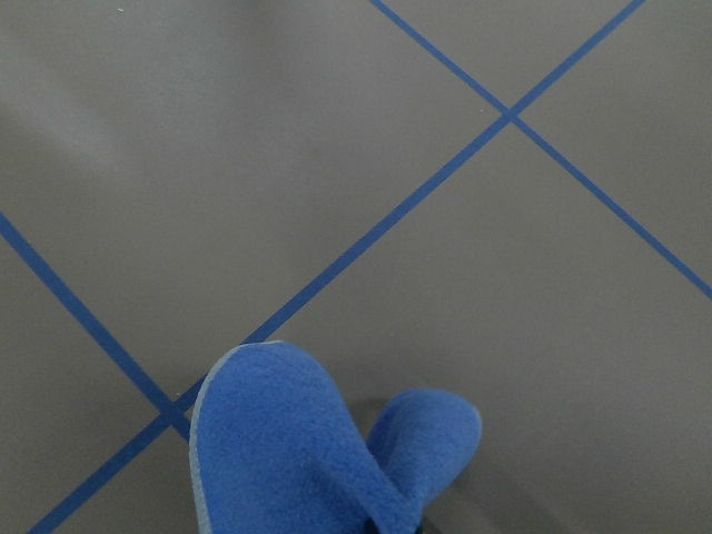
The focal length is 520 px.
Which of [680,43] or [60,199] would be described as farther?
[680,43]

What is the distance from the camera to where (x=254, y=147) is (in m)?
0.435

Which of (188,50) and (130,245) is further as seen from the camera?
(188,50)

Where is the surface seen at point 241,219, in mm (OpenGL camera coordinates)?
(-91, 40, -410)

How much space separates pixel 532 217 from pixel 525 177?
4.1cm

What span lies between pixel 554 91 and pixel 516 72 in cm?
4.3

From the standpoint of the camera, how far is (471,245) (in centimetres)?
43.9

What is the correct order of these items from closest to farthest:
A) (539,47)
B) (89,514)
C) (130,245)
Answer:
(89,514), (130,245), (539,47)

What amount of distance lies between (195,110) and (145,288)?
0.161 meters

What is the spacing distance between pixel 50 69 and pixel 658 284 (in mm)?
551

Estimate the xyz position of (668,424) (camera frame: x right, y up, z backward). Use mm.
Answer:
(249, -123, -412)

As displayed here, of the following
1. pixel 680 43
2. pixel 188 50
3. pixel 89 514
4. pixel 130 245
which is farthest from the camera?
pixel 680 43

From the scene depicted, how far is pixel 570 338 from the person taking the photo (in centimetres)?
42.4

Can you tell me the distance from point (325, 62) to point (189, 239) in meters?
0.214

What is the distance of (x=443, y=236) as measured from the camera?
0.437 meters

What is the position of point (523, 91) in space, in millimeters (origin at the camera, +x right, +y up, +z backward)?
(165, 177, -513)

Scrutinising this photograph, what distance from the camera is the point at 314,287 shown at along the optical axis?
401 millimetres

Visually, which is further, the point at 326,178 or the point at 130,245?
the point at 326,178

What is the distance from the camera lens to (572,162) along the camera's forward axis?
1.612 feet

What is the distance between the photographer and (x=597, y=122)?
1.693 ft

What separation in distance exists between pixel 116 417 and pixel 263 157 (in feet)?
0.747

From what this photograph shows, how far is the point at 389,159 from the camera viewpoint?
0.456 metres

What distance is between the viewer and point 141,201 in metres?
0.400
